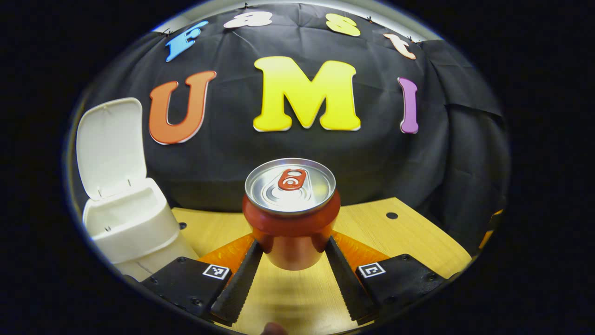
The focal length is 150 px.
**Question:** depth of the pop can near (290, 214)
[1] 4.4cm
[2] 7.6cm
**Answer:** 2

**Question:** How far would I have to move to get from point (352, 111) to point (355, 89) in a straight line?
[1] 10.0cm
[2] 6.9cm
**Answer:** 1

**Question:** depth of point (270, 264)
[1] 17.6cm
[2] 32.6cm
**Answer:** 2

